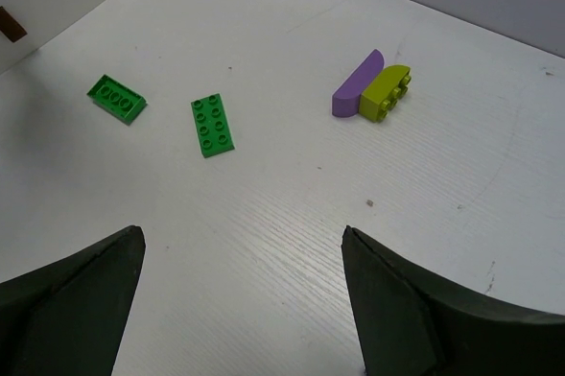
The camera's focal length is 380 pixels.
Which way must the yellow-green curved lego near [380, 97] move to be centred horizontally in the photo, right or left?
Left.

How should the gripper move sideways to line up with the purple lego near [346, 98]: to the left or to the right?
Right.

